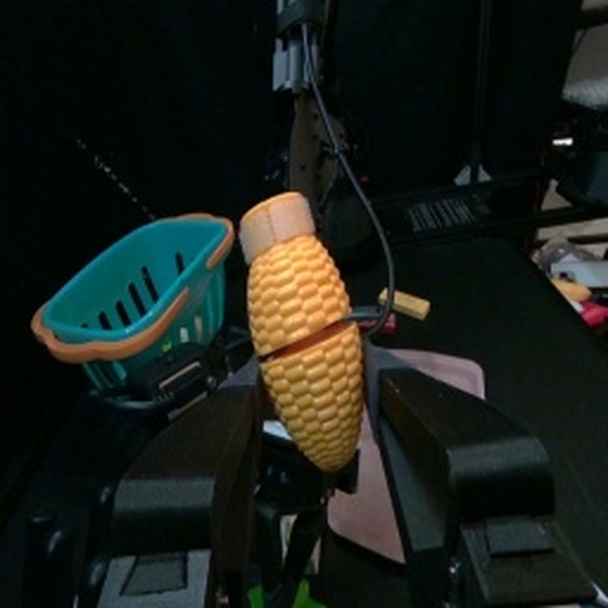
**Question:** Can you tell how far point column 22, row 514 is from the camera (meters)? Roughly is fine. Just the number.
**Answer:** 0.43

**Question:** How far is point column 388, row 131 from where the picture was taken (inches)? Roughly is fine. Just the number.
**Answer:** 32

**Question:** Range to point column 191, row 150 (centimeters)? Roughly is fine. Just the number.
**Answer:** 83

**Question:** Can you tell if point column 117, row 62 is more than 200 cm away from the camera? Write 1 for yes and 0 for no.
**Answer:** 0

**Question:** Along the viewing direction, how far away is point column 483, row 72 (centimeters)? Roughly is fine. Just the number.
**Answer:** 74

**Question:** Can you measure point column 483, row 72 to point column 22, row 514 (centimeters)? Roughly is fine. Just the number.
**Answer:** 93

